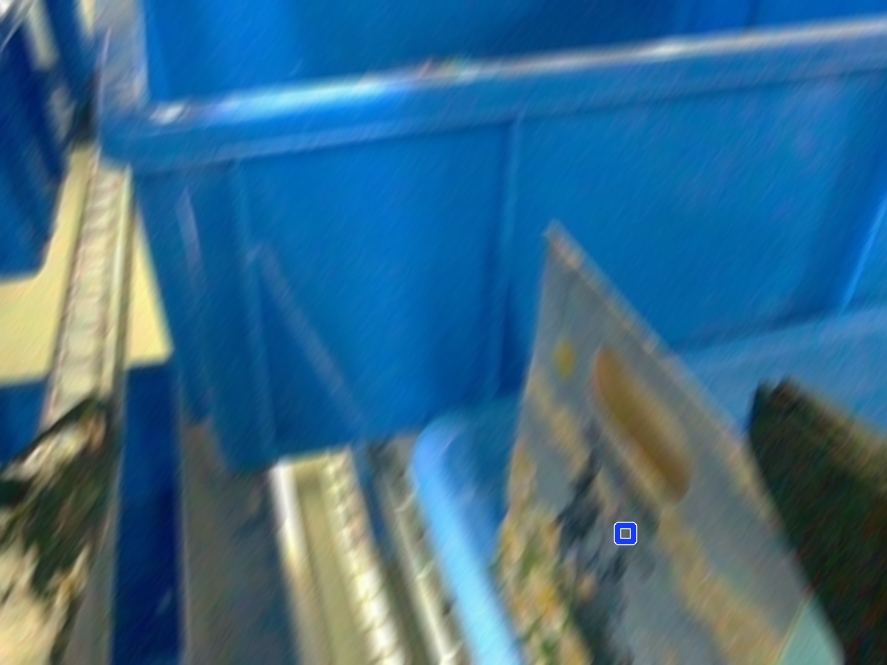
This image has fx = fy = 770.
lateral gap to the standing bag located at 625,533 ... 2.4 inches right.
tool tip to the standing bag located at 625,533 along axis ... 2.6 inches.
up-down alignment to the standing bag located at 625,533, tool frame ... 4.1 inches down.
